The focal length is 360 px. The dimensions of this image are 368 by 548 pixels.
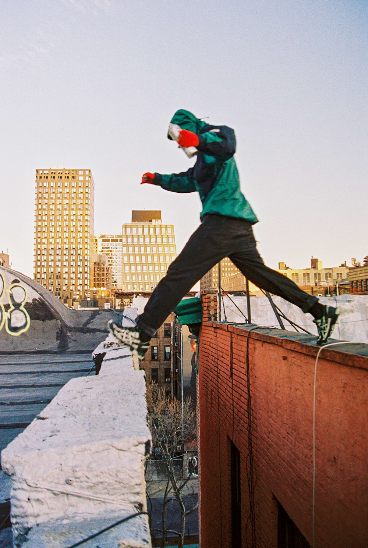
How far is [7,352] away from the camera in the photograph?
528 cm

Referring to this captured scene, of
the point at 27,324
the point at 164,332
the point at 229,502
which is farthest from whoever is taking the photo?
the point at 164,332

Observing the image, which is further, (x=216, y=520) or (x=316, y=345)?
(x=216, y=520)

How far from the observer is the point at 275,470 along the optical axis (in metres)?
3.23

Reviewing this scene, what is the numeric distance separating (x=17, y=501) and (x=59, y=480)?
16 centimetres

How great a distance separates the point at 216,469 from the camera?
18.6 feet

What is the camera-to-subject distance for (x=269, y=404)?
11.2 feet

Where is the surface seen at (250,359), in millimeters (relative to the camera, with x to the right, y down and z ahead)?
(744, 954, 3980)

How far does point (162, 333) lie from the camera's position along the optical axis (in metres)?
41.2

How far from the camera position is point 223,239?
2.33 m

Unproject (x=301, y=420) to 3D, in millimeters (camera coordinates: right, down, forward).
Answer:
(899, 1121, 2709)

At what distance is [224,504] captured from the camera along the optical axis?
5.13 metres

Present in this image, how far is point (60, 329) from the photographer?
5.93m

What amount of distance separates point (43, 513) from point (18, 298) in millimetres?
5059

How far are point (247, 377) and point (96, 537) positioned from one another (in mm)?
3036

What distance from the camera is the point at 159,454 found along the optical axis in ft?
83.1

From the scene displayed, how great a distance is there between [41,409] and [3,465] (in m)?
1.97

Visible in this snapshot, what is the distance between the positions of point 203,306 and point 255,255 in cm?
508

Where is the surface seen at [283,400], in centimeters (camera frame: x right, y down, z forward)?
(86, 109, 306)

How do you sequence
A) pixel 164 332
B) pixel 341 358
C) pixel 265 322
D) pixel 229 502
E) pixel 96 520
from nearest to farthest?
pixel 96 520 → pixel 341 358 → pixel 229 502 → pixel 265 322 → pixel 164 332

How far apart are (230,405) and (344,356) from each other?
10.0 ft

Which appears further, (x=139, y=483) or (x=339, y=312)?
(x=339, y=312)
